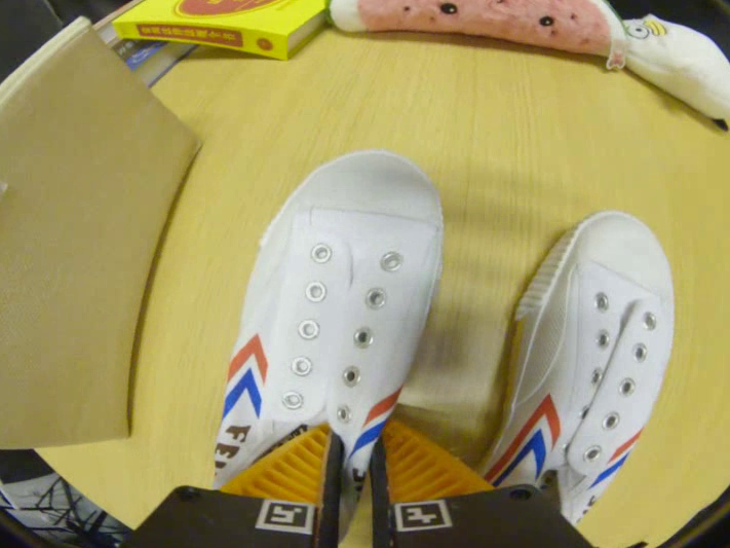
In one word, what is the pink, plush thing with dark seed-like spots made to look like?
Watermelon
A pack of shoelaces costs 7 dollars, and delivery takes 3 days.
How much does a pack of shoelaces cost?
A pack of shoelaces costs 7 dollars.
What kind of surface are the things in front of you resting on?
A light wooden table
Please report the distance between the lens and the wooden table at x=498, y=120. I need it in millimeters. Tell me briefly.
The wooden table at x=498, y=120 is at a depth of 194 millimeters.
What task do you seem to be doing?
I seem to be gripping or moving one of a pair of white shoes.
